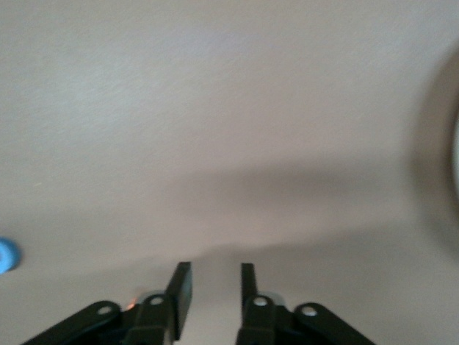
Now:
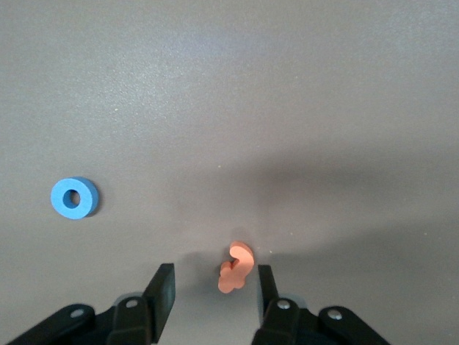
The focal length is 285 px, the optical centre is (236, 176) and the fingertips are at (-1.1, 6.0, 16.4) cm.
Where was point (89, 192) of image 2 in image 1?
[5, 251]
